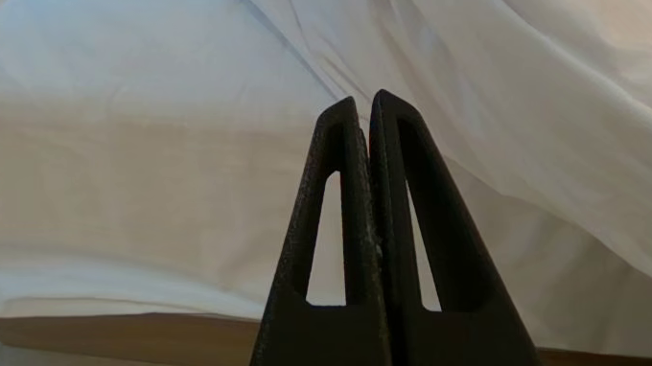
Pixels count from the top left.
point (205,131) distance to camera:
476 millimetres
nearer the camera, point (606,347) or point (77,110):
point (77,110)
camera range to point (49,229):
588 millimetres
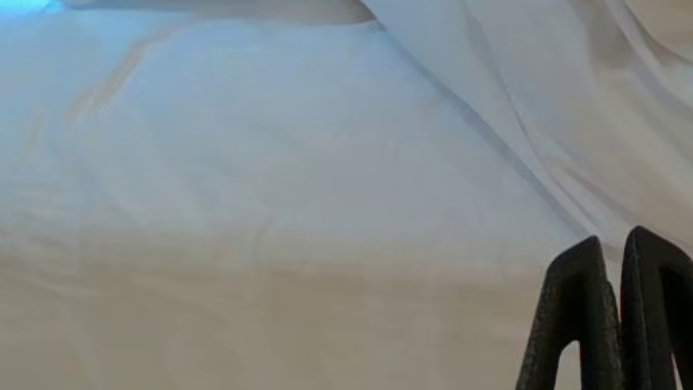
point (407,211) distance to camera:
477 millimetres
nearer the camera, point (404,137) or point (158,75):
point (404,137)
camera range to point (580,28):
393 millimetres
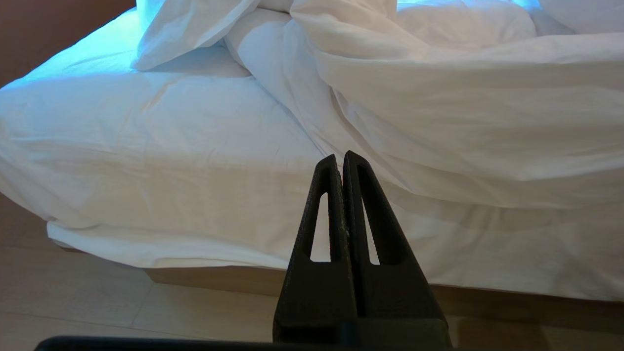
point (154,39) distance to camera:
577 millimetres
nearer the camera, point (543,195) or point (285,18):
point (543,195)
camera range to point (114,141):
510 millimetres
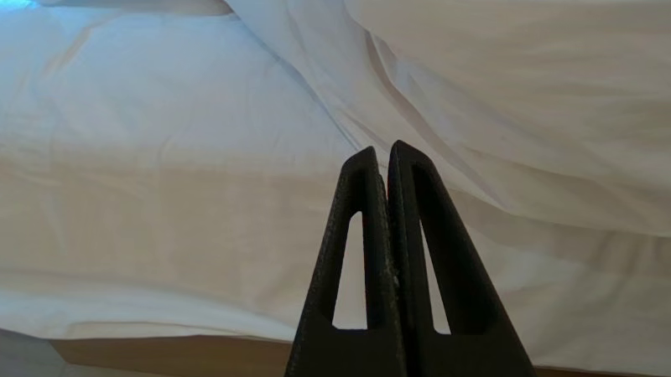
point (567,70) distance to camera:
269 millimetres
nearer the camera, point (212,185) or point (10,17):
point (212,185)
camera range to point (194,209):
513 millimetres
